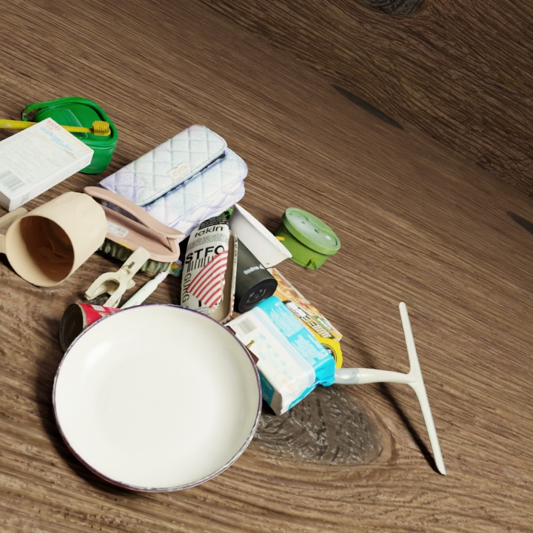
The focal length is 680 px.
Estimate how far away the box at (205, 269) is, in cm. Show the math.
Edges: (218, 216), (211, 317)
True size across the view ≈ 13.5 cm
Size in the image = √((218 − 211)² + (317 − 216)²) = 101 px
Depth = focal length × true size ÷ size in the image = 680 × 13.5 ÷ 101 = 90.9 cm
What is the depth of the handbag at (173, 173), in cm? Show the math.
Edges: (99, 184), (247, 167)
True size across the view ≈ 21.1 cm
Size in the image = √((247 − 99)² + (184 − 167)²) = 149 px
Depth = focal length × true size ÷ size in the image = 680 × 21.1 ÷ 149 = 96.3 cm
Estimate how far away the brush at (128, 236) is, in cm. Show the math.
Edges: (84, 188), (184, 238)
True size across the view ≈ 14.3 cm
Size in the image = √((184 − 84)² + (238 − 188)²) = 112 px
Depth = focal length × true size ÷ size in the image = 680 × 14.3 ÷ 112 = 86.8 cm
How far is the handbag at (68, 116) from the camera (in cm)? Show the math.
Edges: (28, 104), (104, 171)
True size across the view ≈ 15.2 cm
Size in the image = √((104 − 28)² + (171 − 104)²) = 101 px
Depth = focal length × true size ÷ size in the image = 680 × 15.2 ÷ 101 = 102.3 cm
